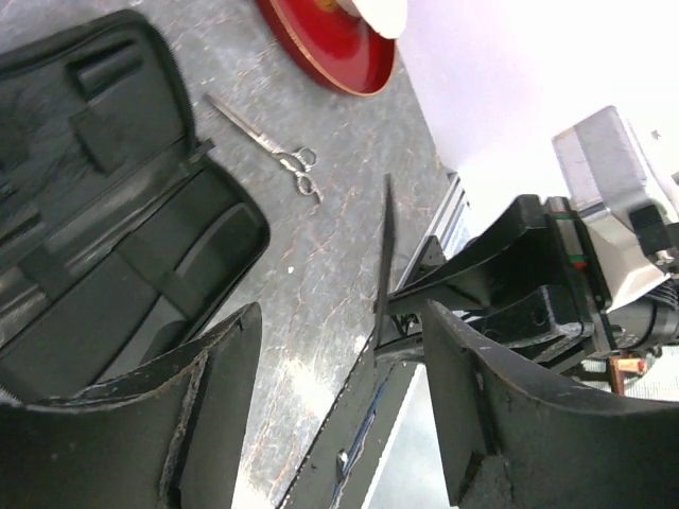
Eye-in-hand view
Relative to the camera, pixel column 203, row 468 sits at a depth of 9.0cm.
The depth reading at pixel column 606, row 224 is 14.3cm.
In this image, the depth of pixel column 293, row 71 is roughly 47.1cm.
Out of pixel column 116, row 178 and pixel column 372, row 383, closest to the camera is pixel column 116, row 178.
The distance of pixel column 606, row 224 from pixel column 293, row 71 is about 41.2cm.
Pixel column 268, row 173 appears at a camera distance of 42.2cm.
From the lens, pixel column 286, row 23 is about 42.9cm away.
